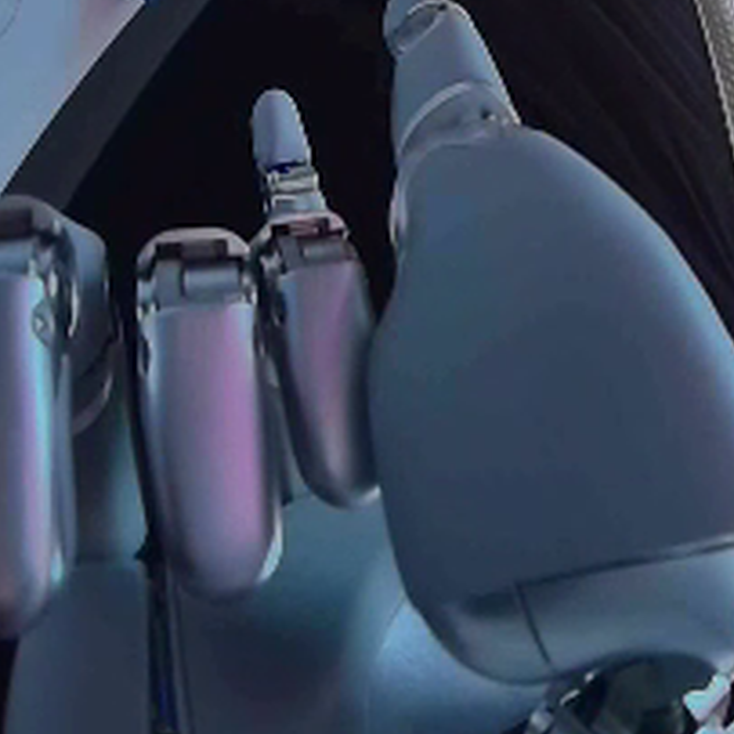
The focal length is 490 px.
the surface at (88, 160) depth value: 31 cm
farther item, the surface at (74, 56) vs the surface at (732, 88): the surface at (732, 88)
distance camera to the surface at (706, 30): 198 cm
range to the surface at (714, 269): 142 cm
